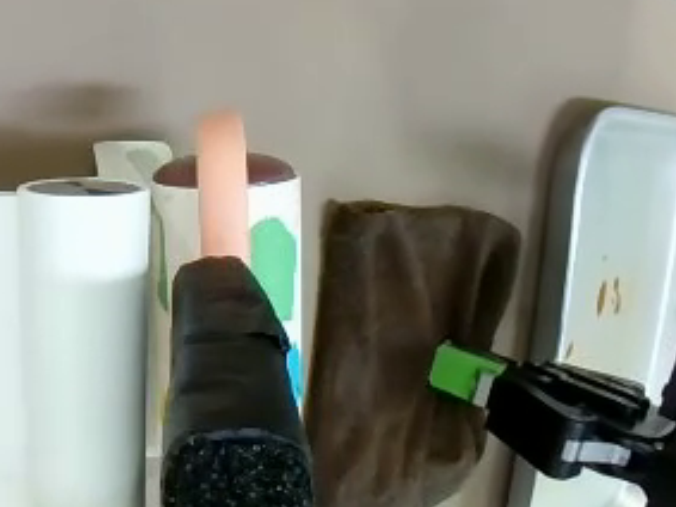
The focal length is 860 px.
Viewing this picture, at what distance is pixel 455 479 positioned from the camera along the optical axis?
47.2 centimetres

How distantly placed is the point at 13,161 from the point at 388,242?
0.590ft

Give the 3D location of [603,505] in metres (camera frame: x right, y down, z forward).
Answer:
(0.247, 0.220, 0.741)

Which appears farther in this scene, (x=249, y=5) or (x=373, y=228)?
(x=373, y=228)

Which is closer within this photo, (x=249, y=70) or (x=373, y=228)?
(x=249, y=70)

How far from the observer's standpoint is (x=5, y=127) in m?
0.23

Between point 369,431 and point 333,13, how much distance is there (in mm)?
185

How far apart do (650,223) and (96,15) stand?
54.2 cm

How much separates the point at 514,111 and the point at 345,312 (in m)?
0.17

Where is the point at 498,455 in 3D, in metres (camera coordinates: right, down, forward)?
(0.104, 0.125, 0.532)

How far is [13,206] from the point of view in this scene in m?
0.17

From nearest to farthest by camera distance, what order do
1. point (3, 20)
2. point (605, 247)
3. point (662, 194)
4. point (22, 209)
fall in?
1. point (22, 209)
2. point (3, 20)
3. point (605, 247)
4. point (662, 194)

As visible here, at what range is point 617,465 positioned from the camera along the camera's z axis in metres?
0.33

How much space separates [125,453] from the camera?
16.8 cm

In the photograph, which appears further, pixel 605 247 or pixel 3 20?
pixel 605 247

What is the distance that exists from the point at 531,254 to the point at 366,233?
185mm

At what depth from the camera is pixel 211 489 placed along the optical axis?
0.328ft

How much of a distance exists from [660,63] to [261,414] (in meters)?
0.62

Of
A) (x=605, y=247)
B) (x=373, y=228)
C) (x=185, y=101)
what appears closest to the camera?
(x=185, y=101)

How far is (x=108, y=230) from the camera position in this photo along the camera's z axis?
0.16 metres

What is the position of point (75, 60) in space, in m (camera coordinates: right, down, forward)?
(-0.078, -0.060, 0.250)

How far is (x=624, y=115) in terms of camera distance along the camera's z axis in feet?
1.78

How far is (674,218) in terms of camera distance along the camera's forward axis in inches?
28.80
